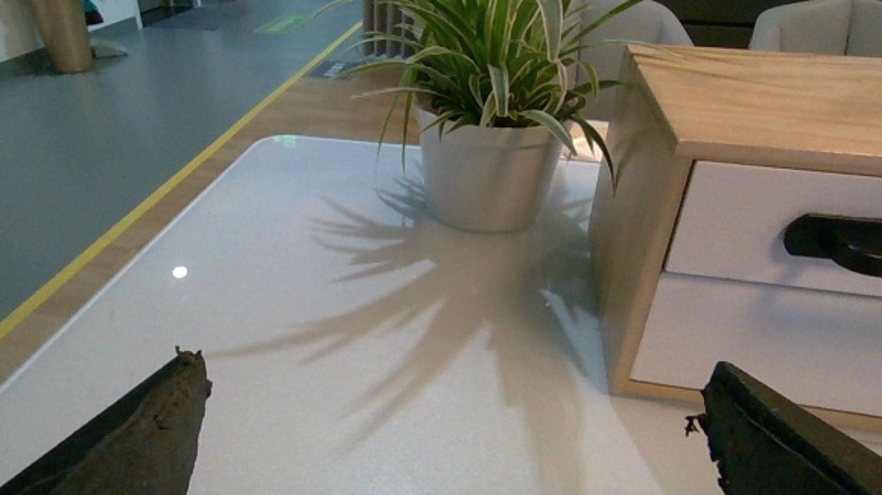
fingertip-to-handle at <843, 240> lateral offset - right: 244 millimetres
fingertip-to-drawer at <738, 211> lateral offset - right: 196 millimetres
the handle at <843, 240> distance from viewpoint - 339 millimetres
